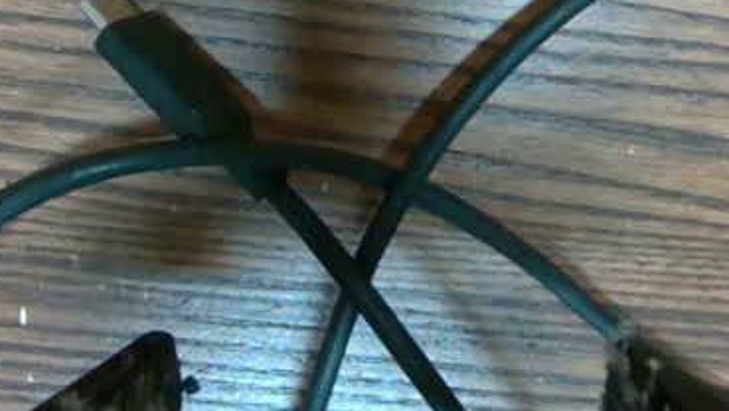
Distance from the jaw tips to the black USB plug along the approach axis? 2.9cm.
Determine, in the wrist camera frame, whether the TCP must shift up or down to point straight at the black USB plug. Up.
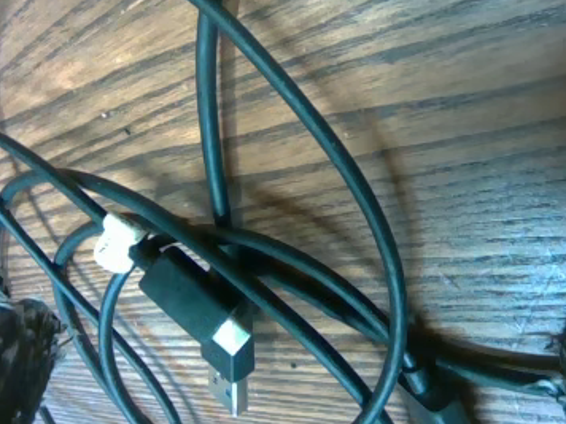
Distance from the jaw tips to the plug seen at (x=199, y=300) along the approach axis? 1.8cm.
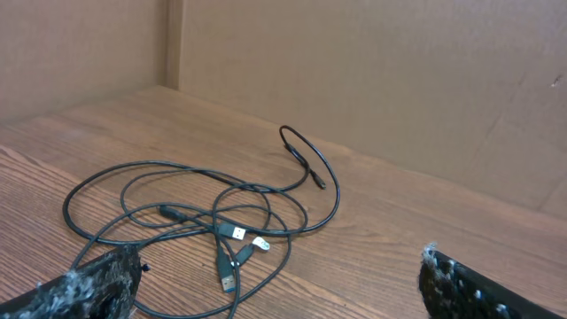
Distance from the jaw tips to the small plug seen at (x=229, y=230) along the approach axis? 19.1cm.
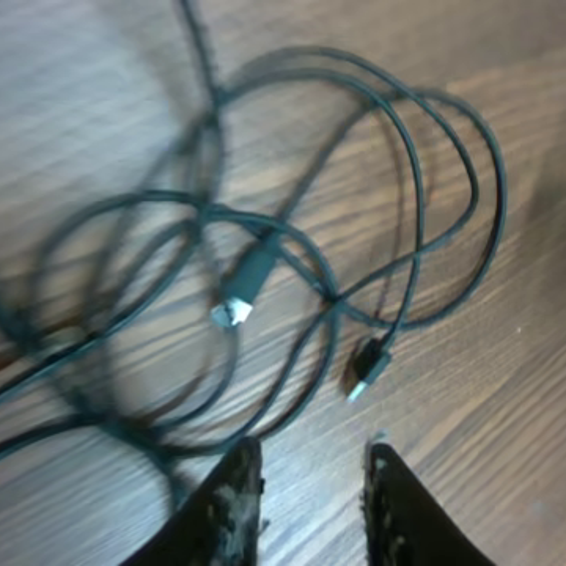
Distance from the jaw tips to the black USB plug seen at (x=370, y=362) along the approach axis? 13.3cm.
